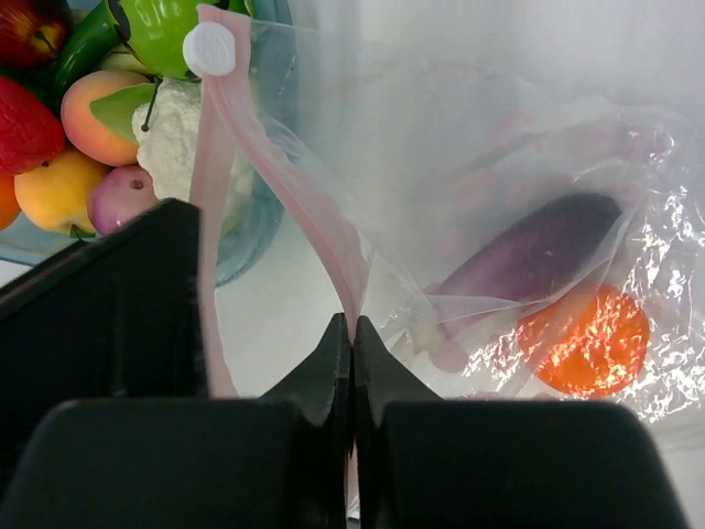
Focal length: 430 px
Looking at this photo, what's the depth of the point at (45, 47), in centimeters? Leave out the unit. 32.8
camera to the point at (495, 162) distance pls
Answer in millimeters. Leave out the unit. 309
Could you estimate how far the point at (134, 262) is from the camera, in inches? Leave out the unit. 4.7
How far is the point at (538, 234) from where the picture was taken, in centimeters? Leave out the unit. 30.2
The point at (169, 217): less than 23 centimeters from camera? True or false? True.
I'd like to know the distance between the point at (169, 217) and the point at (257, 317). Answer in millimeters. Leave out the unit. 271
